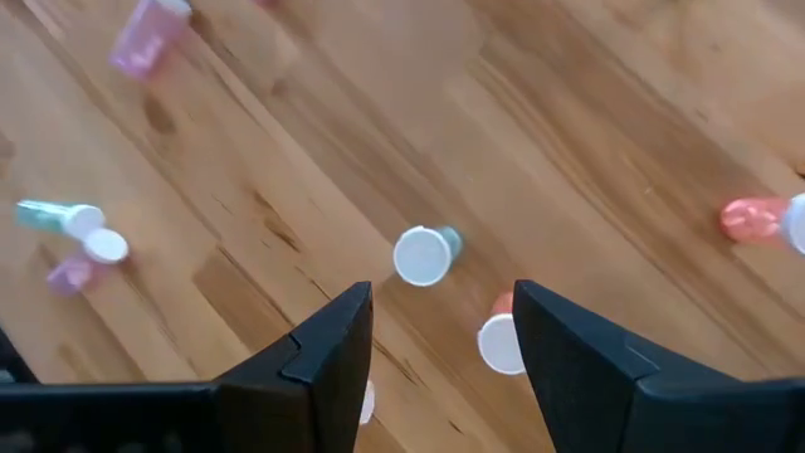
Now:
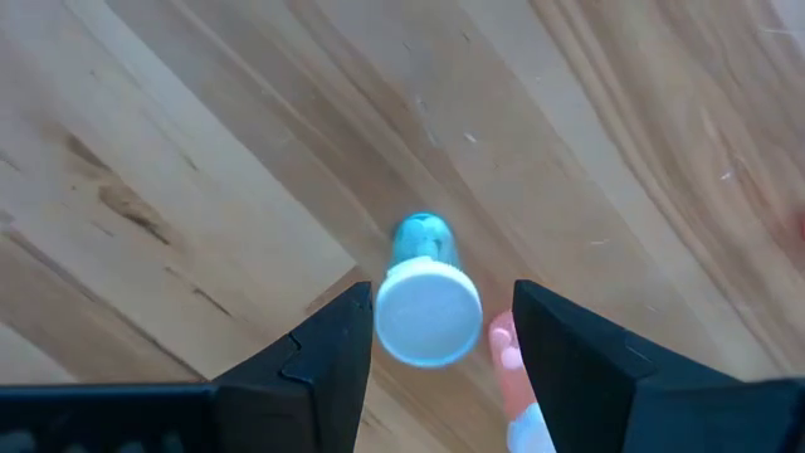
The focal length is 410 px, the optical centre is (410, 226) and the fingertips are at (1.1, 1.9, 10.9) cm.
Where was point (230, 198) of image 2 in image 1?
[333, 222]
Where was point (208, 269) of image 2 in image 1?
[317, 267]
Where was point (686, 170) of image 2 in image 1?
[618, 189]
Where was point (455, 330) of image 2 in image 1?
[438, 263]
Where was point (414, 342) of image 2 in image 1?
[415, 270]
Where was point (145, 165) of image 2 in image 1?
[290, 205]
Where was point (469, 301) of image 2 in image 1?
[441, 246]
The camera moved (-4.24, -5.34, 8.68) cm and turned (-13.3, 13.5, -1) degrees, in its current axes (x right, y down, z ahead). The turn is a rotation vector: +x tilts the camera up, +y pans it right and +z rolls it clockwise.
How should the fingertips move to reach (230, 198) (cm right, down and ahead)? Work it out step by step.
Same point in image 1: (333, 222)
Lens distortion: small
Corrected for the turn = (333, 222) rotated by (13.3, -13.5, 1) degrees = (222, 118)
Parallax in y = 118 - 198 = -80 px
Pixels from centre = 118 - 226 = -108 px
Depth = (focal length * move down - pixels from centre * move ahead) / parallax = (410 * (-5.34) - (-108) * 8.68) / (-80) = (-2189.4 - (-937.44)) / (-80) = -1251.96 / (-80) = 15.6 cm
Right of the camera = (x - centre x) * depth / focal length = (230 - 410) * 15.6 / 410 = -6.8 cm
Down from the camera = (y - centre y) * depth / focal length = (198 - 226) * 15.6 / 410 = -1.1 cm
Offset = (right, down, depth) - fingertips = (-6.8, -1.1, 15.6) - (1.1, 1.9, 10.9) = (-7.9, -3.0, 4.7) cm
If I closed now, would that point be between the fingertips? no
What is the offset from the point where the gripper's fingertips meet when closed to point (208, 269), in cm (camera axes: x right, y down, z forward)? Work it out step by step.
Same point in image 1: (317, 267)
Lens distortion: small
Corrected for the turn = (317, 267) rotated by (13.3, -13.5, 1) degrees = (207, 168)
Parallax in y = 168 - 269 = -101 px
Pixels from centre = 168 - 226 = -58 px
Depth = (focal length * move down - pixels from centre * move ahead) / parallax = (410 * (-5.34) - (-58) * 8.68) / (-101) = (-2189.4 - (-503.44)) / (-101) = -1685.96 / (-101) = 16.7 cm
Right of the camera = (x - centre x) * depth / focal length = (208 - 410) * 16.7 / 410 = -8.2 cm
Down from the camera = (y - centre y) * depth / focal length = (269 - 226) * 16.7 / 410 = 1.8 cm
Offset = (right, down, depth) - fingertips = (-8.2, 1.8, 16.7) - (1.1, 1.9, 10.9) = (-9.3, -0.1, 5.8) cm
If I closed now, would that point be between the fingertips? no
